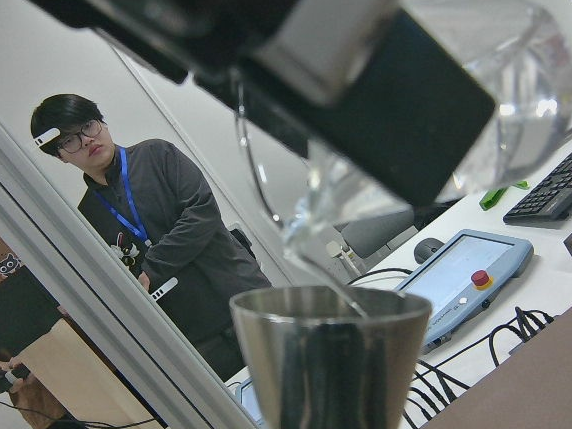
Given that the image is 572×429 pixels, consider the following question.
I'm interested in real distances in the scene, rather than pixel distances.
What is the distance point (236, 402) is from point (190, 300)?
0.97 metres

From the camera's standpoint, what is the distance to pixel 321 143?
0.332 ft

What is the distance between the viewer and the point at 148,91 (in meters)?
2.25

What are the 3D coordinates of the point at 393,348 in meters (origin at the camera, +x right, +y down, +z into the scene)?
(0.059, 0.074, 0.256)

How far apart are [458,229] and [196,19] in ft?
3.70

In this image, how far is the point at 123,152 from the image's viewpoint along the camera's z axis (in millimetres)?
1449

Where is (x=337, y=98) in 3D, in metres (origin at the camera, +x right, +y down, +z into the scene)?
(0.010, -0.023, 0.092)

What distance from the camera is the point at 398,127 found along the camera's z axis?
10.1cm

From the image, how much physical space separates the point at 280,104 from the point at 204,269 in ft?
4.52

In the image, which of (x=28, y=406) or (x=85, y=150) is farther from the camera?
(x=28, y=406)

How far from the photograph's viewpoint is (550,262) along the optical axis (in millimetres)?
810

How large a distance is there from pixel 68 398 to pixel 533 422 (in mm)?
985

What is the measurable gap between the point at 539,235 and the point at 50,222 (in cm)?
85.0

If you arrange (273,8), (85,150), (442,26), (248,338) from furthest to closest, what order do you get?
(85,150) → (248,338) → (442,26) → (273,8)

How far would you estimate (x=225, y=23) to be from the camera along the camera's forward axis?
0.08 m

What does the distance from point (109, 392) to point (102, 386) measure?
0.074ft

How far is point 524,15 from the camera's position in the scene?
20.1 cm

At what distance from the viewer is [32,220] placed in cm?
42.2

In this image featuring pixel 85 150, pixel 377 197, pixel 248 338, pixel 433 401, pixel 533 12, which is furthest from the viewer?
pixel 85 150

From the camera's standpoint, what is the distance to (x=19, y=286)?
101.6cm

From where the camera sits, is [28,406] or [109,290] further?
[28,406]

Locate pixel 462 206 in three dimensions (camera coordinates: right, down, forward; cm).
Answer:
(46.0, -2.1, 121.4)

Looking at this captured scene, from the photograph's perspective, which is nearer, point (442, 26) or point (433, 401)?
point (442, 26)
